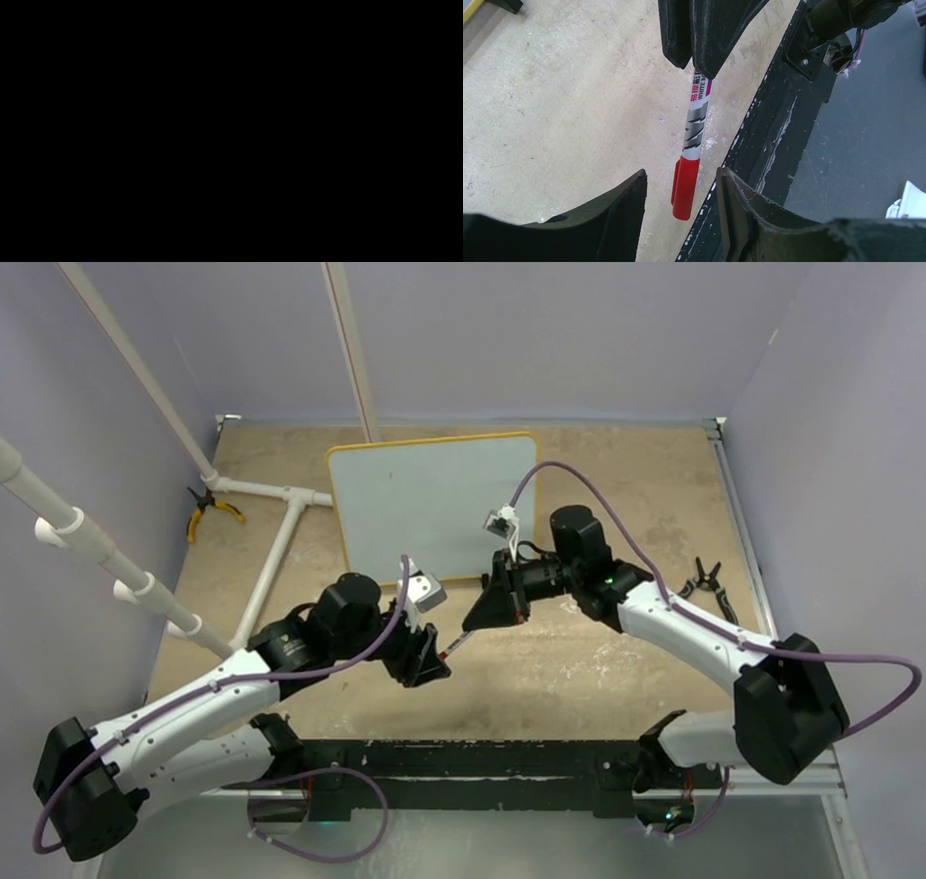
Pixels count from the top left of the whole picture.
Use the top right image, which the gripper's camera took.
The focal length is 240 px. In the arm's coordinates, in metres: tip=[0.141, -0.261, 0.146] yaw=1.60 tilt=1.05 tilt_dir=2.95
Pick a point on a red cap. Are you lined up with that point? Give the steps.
Red cap: pixel (686, 188)
Spot straight below the gripper: (685, 171)
Error right in the picture ≈ -0.006 m
Error up in the picture ≈ -0.009 m
Picture right, in the arm's axes = (cos(yaw), sin(yaw)) = (cos(1.60), sin(1.60)) = (-0.029, 1.000)
Picture up, in the arm's axes = (-sin(yaw), cos(yaw)) = (-1.000, -0.029)
Move = error right × picture right + error up × picture up = -0.006 × (-0.029, 1.000) + (-0.009) × (-1.000, -0.029) = (0.009, -0.006) m
New position = tip + move = (0.141, -0.261) + (0.009, -0.006) = (0.150, -0.267) m
Length of the move = √(0.009² + (-0.006)²) = 0.011 m
Lined up (within 0.02 m)? 0.011 < 0.02, so yes
